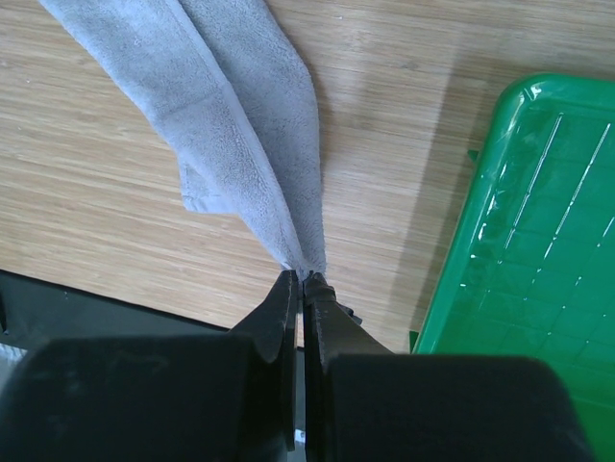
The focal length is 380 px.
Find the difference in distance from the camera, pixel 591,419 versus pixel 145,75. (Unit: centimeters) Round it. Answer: approx. 6 cm
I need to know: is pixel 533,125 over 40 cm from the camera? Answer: no
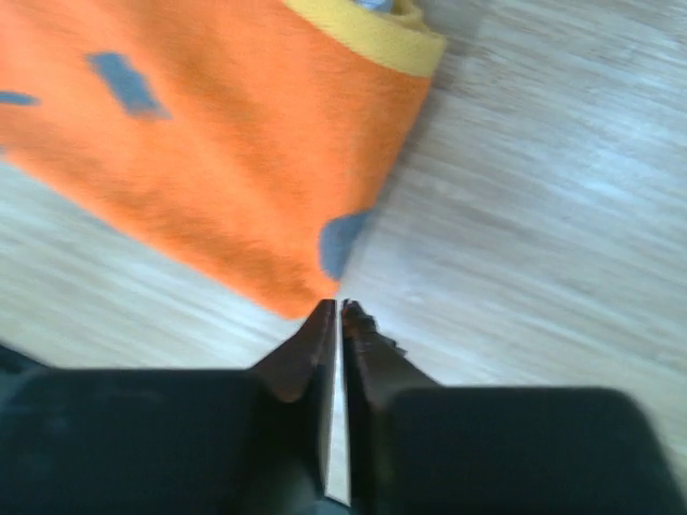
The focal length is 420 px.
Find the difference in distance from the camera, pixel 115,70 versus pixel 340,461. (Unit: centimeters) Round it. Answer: approx. 9 cm
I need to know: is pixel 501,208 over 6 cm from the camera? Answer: yes
